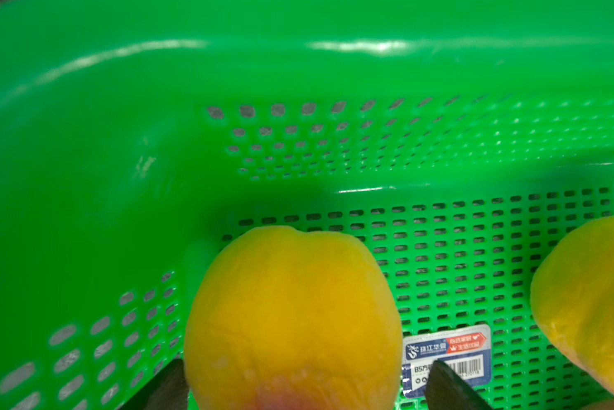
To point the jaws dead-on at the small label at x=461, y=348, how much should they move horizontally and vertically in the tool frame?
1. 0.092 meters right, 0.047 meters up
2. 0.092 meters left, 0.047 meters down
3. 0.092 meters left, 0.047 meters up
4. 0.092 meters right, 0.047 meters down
4
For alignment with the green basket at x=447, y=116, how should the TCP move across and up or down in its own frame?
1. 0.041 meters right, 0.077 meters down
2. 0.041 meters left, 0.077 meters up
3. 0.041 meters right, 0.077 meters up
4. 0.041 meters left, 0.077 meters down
3
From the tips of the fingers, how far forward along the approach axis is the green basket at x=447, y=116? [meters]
0.020 meters.
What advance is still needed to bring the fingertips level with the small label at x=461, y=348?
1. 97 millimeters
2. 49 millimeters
2
